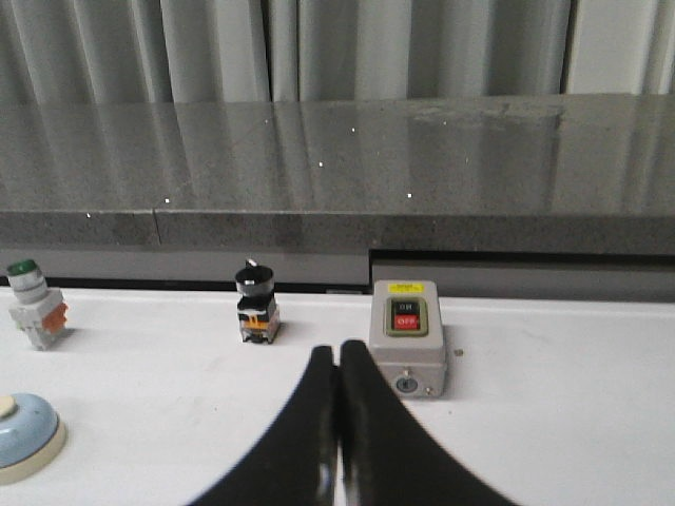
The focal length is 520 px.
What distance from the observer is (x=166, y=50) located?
43.48 inches

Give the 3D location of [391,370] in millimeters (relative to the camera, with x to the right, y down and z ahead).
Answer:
(44, 99, 399)

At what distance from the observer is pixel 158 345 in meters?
0.490

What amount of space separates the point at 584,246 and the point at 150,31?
95.5 cm

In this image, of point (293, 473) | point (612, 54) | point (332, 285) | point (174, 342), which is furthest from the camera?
point (612, 54)

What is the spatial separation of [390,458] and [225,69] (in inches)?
43.98

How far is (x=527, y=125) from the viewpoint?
32.03 inches

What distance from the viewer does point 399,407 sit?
85 mm

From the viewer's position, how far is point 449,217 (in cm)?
50.2

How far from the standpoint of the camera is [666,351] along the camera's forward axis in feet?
1.485

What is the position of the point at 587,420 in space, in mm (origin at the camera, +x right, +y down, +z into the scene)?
(186, 131, 384)

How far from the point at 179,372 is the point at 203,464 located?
0.108 m

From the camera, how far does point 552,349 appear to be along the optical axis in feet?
1.511

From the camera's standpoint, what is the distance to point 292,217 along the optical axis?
524mm

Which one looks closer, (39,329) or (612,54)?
(39,329)

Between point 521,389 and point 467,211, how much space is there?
17.4cm

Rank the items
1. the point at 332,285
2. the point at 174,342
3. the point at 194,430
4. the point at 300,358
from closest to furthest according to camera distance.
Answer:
the point at 194,430 < the point at 300,358 < the point at 174,342 < the point at 332,285

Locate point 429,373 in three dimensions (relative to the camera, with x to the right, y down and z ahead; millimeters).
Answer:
(73, 101, 397)

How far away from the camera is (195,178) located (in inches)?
25.17

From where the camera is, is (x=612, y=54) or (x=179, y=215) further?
(x=612, y=54)

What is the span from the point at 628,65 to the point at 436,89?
0.363 metres

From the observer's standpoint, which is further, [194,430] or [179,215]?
[179,215]

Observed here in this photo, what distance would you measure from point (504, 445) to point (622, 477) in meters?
0.074
